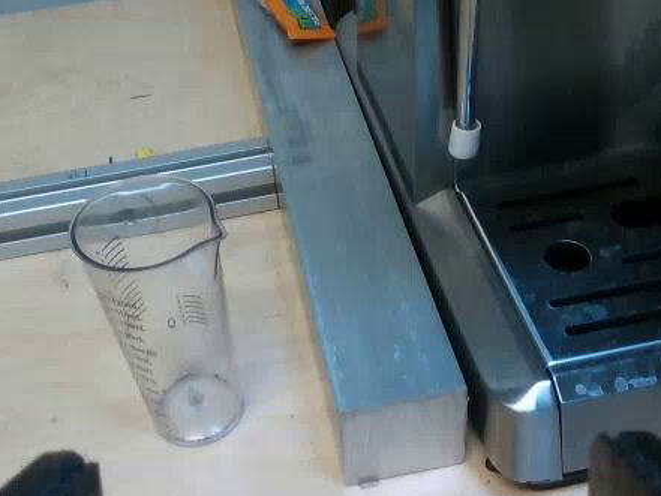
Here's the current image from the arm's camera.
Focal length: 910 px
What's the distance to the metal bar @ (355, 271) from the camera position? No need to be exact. approximately 39 cm
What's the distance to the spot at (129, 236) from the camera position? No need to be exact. approximately 35 cm
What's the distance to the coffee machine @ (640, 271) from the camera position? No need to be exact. approximately 37 cm
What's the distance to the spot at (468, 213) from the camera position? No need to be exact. approximately 40 cm
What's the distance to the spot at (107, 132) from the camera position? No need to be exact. approximately 57 cm
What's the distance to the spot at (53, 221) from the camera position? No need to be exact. approximately 48 cm
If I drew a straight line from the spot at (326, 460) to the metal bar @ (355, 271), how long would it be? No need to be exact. approximately 8 cm
